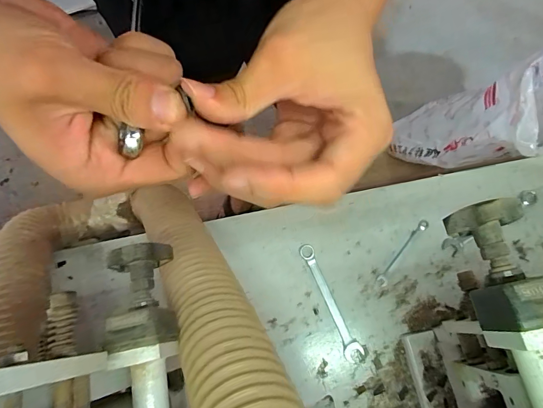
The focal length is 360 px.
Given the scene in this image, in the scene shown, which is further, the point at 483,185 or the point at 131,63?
the point at 483,185

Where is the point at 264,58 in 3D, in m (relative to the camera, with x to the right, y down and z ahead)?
(-0.003, -0.070, 0.173)

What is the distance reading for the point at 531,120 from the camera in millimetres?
625

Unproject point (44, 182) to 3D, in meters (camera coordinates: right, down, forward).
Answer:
(-0.835, -0.083, 1.391)

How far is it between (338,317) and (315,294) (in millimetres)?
54

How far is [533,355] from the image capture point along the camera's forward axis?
0.815 ft

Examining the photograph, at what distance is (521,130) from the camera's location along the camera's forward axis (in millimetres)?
634

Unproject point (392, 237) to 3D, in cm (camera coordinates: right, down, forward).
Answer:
(21.8, 6.0, 64.3)

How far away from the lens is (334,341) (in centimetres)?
60.7

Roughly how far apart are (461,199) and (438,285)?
0.542 ft

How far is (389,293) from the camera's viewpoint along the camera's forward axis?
61.9cm

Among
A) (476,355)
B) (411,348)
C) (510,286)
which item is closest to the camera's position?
(510,286)

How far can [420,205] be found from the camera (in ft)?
2.176

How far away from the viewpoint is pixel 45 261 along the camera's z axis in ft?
2.038

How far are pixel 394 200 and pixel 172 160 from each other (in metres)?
0.559

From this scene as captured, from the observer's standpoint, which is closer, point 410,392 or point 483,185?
point 410,392

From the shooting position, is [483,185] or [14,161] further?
[14,161]

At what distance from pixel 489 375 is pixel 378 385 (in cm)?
27.6

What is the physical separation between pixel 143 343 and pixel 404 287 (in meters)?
0.453

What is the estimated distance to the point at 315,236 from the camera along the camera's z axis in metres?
0.695

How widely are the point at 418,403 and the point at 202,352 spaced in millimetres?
416

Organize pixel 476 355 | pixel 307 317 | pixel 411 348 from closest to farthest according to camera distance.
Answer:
pixel 476 355 → pixel 411 348 → pixel 307 317

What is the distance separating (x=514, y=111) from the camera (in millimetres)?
641
